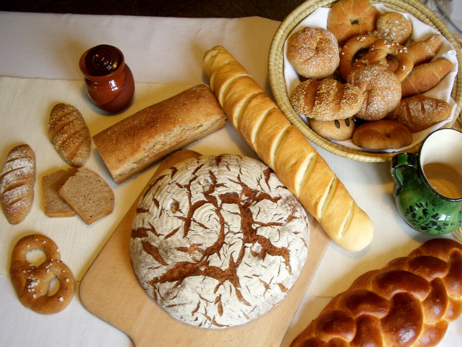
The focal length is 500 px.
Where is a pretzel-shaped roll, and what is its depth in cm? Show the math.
Location: (40, 276)
Opposite edges: (25, 236), (55, 312)
Size in pixels = sqrt((55 - 25)^2 + (312 - 236)^2) = 82 px
Real size ≈ 13.7 cm
Depth = focal length * real size / size in pixels = 500 * 13.7 / 82 = 83.5 cm
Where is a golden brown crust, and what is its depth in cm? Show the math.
Location: (290, 155)
Opposite edges: (206, 52), (366, 246)
Size in pixels = sqrt((366 - 206)^2 + (246 - 52)^2) = 251 px
Real size ≈ 42.8 cm
Depth = focal length * real size / size in pixels = 500 * 42.8 / 251 = 85.3 cm
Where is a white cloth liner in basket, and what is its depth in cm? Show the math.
Location: (416, 35)
Opposite edges: (287, 40), (452, 84)
Size in pixels = sqrt((452 - 287)^2 + (84 - 40)^2) = 171 px
Real size ≈ 31.5 cm
Depth = focal length * real size / size in pixels = 500 * 31.5 / 171 = 92.1 cm
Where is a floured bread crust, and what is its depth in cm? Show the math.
Location: (218, 240)
Opposite edges: (133, 263), (305, 217)
Size in pixels = sqrt((305 - 133)^2 + (263 - 217)^2) = 178 px
Real size ≈ 28.3 cm
Depth = focal length * real size / size in pixels = 500 * 28.3 / 178 = 79.5 cm
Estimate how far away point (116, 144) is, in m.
0.890
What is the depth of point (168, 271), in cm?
78.8
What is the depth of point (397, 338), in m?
0.763
